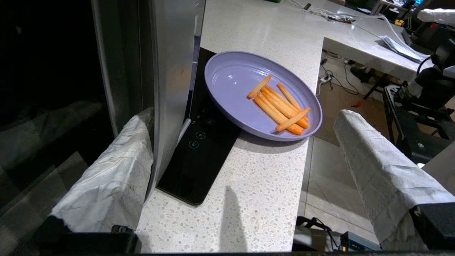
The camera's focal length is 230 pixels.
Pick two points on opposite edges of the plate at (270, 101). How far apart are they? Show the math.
Actual size ≈ 19.3 cm
Edges: (205, 67), (319, 127)
Apparent size = √((319 − 205)² + (127 − 67)²) = 129 px
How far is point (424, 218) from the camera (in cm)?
6.4
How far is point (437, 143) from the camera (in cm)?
50.4
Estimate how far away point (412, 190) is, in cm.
7.1
